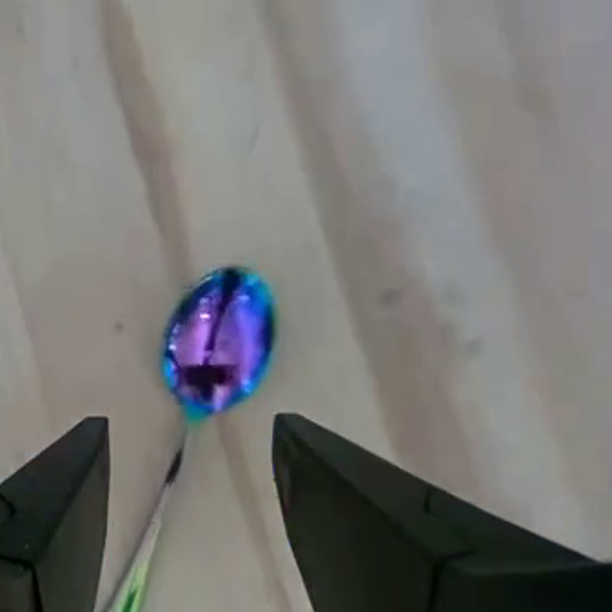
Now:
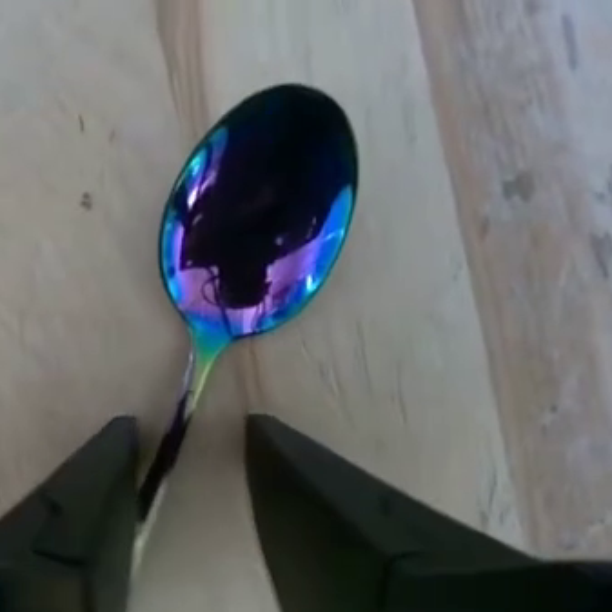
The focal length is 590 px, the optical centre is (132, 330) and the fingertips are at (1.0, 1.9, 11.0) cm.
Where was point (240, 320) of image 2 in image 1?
[215, 400]
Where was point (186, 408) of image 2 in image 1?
[182, 456]
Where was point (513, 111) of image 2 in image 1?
[381, 252]
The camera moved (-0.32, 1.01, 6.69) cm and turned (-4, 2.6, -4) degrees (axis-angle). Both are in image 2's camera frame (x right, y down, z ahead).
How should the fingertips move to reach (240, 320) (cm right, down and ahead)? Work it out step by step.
Match in image 1: (215, 400)
Lens distortion: small
Corrected for the turn = (215, 400) rotated by (4, -2.6, 4) degrees = (184, 363)
Parallax in x = 184 - 240 = -56 px
Pixels from centre = 184 - 132 = 52 px
Depth = (focal length * move right - pixels from centre * move ahead) / parallax = (590 * (-0.32) - 52 * 6.69) / (-56) = (-188.8 - 347.88) / (-56) = -536.68 / (-56) = 9.6 cm
Right of the camera = (x - centre x) * depth / focal length = (240 - 132) * 9.6 / 590 = 1.8 cm
Down from the camera = (y - centre y) * depth / focal length = (320 - 330) * 9.6 / 590 = -0.2 cm
From the fingertips = (right, down, depth) - fingertips = (1.8, -0.2, 9.6) - (1.0, 1.9, 11.0) = (0.8, -2.1, -1.4) cm
Between the fingers? no
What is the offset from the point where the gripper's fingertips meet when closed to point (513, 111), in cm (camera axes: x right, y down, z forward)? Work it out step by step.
Match in image 1: (381, 252)
Lens distortion: small
Corrected for the turn = (381, 252) rotated by (4, -2.6, 4) degrees = (359, 228)
Parallax in x = 359 - 513 = -154 px
Pixels from centre = 359 - 132 = 227 px
Depth = (focal length * move right - pixels from centre * move ahead) / parallax = (590 * (-0.32) - 227 * 6.69) / (-154) = (-188.8 - 1518.63) / (-154) = -1707.43 / (-154) = 11.1 cm
Right of the camera ~ 7.3 cm
Down from the camera ~ -4.2 cm
From the fingertips = (right, down, depth) - fingertips = (7.3, -4.2, 11.1) - (1.0, 1.9, 11.0) = (6.3, -6.1, 0.1) cm
Between the fingers? no
